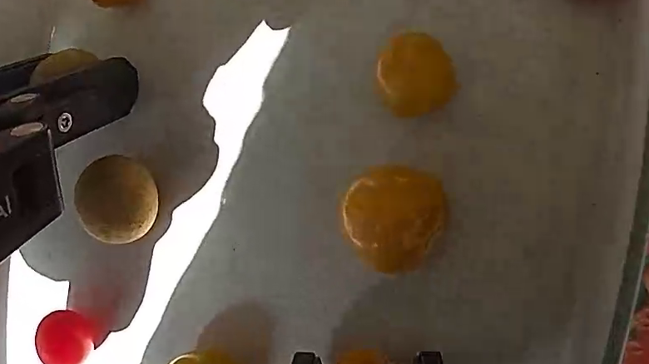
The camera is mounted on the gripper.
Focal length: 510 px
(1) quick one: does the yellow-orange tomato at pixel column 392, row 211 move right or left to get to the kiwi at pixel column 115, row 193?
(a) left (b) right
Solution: (a)
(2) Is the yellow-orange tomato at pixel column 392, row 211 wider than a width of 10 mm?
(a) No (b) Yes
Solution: (b)
